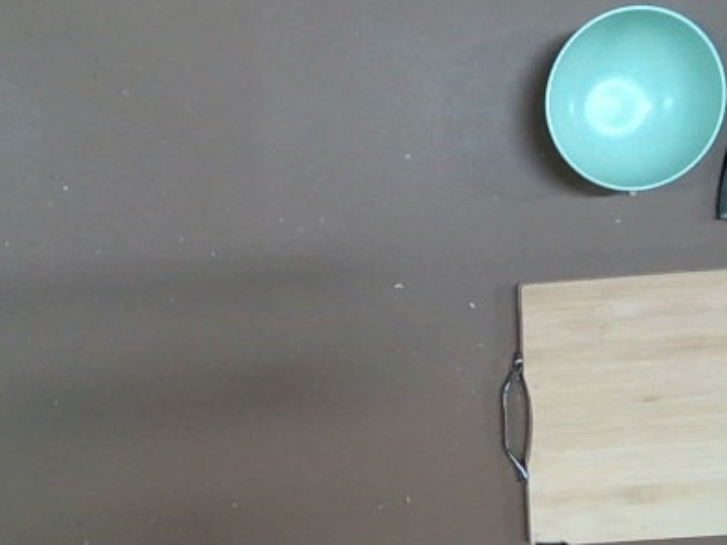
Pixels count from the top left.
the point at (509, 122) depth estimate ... 58.6 cm
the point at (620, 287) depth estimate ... 58.9 cm
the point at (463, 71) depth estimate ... 58.1 cm
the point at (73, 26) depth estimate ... 58.7 cm
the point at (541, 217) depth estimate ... 59.6 cm
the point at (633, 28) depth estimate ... 54.2 cm
